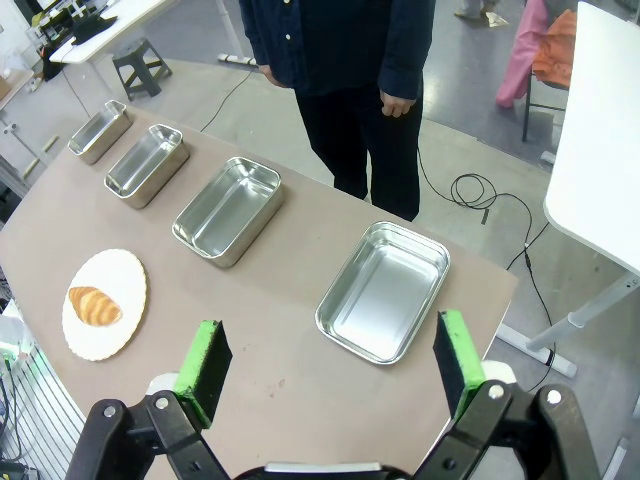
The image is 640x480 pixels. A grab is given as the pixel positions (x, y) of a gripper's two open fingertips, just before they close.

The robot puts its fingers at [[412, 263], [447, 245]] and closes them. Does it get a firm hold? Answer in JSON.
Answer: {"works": true}

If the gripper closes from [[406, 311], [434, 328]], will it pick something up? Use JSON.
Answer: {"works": true}

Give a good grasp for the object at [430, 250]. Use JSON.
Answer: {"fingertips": [[362, 227], [375, 261]]}

